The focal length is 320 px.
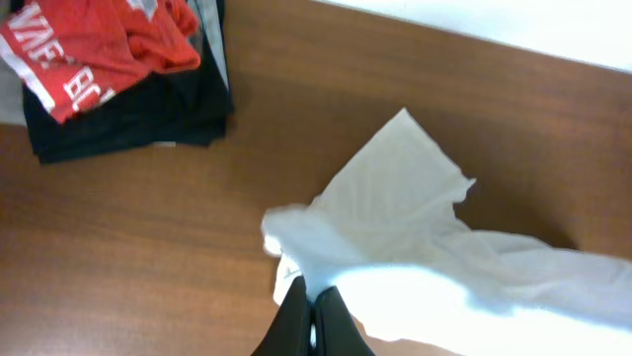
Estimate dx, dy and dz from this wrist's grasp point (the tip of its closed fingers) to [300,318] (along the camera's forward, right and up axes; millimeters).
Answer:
(-28, -3, 4)

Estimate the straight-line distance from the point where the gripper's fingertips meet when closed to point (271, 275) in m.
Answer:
0.375

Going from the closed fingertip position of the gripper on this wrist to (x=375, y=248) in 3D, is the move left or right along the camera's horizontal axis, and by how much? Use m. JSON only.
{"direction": "right", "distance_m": 0.080}

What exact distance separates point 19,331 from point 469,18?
0.780 metres

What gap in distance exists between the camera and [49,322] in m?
0.403

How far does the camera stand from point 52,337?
0.401 metres

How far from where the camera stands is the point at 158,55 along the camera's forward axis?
0.390 metres

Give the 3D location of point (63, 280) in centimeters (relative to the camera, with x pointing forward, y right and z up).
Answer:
(41.4, -33.1, -13.2)

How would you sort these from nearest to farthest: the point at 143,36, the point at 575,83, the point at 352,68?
the point at 143,36
the point at 352,68
the point at 575,83

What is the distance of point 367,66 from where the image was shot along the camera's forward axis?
52.2 cm

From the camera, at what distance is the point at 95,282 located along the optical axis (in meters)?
0.418

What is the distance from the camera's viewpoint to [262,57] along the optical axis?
1.643 feet

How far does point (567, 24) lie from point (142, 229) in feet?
2.338

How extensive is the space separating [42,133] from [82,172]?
6.6 cm

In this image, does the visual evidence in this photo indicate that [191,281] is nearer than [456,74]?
Yes

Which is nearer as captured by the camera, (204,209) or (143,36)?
(143,36)

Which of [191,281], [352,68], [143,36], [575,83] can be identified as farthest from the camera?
[575,83]

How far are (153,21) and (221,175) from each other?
21.0 centimetres

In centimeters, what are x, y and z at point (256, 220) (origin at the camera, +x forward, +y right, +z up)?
(46.0, -8.8, -5.9)

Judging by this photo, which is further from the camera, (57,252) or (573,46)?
(573,46)

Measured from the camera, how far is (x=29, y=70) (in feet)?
1.264

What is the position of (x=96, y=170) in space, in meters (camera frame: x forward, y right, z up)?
(0.441, -0.307, 0.011)

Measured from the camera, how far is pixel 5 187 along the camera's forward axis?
42.1 centimetres

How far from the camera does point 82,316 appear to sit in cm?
41.0

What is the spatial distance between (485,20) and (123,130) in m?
0.576

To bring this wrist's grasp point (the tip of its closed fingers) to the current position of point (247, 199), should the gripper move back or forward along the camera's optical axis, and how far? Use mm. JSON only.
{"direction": "forward", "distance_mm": 368}

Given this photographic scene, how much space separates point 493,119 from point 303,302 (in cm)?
56.7
